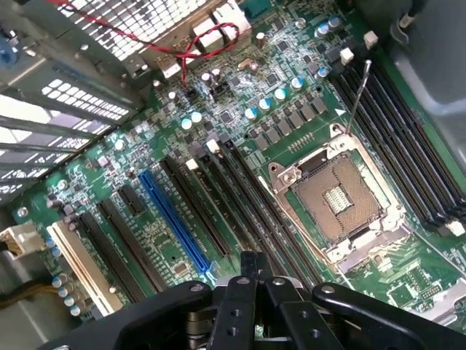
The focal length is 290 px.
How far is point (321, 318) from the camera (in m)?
0.082
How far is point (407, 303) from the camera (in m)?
0.223
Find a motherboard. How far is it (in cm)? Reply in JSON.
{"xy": [243, 158], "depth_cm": 22.5}
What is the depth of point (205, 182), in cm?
22.5
